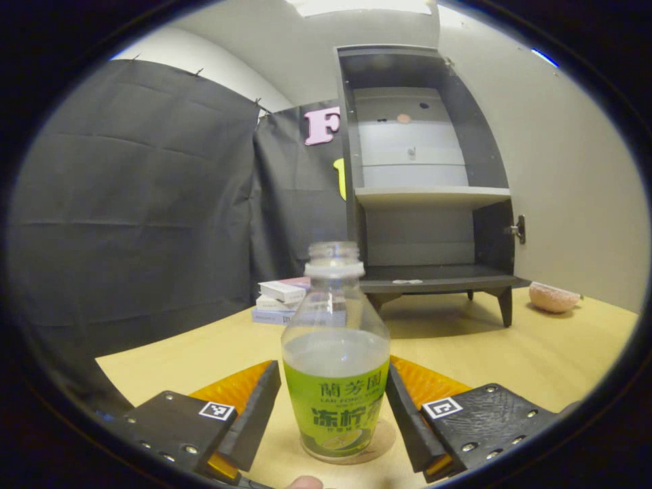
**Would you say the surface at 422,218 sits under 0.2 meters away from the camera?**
No

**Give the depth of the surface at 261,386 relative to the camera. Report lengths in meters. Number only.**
0.097

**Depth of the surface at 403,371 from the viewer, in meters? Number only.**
0.109

